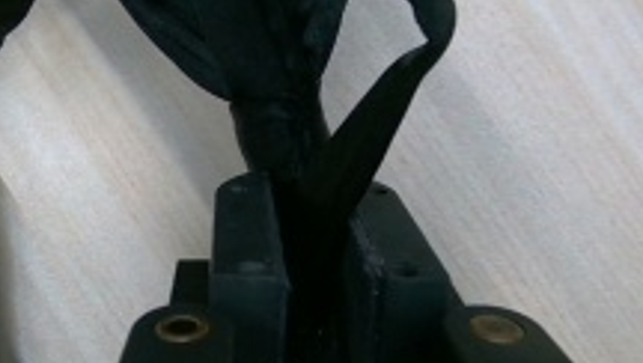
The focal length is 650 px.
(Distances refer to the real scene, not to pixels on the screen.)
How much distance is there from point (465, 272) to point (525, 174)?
0.024 m

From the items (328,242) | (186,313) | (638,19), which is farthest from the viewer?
(638,19)

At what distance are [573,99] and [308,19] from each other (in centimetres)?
7.3

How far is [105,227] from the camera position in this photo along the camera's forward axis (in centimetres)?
12.6

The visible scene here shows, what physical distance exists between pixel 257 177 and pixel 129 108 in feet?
0.131

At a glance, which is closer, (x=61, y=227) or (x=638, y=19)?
(x=61, y=227)

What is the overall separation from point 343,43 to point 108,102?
4.9 centimetres

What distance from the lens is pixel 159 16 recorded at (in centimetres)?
9.7

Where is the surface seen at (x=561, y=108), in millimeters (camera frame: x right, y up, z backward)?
(49, 15, -142)

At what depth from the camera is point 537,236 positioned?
141 millimetres

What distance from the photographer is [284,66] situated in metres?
0.095

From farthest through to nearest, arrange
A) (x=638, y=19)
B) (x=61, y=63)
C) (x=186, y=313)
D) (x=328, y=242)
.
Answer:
(x=638, y=19) > (x=61, y=63) > (x=328, y=242) > (x=186, y=313)

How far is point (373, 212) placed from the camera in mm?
94

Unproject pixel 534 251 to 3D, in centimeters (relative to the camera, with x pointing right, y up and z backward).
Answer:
(4.4, -1.5, -14.1)

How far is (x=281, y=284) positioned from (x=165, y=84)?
0.066 m

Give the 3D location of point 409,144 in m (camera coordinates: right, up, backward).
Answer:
(0.018, 0.008, -0.137)

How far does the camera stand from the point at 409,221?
92 millimetres

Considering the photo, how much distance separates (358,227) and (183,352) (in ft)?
0.105

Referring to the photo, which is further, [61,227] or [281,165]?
[61,227]

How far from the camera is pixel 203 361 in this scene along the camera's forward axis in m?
0.066

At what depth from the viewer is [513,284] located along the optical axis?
14.0 centimetres

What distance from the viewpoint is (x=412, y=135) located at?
137 millimetres

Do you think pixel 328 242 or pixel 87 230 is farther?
pixel 87 230
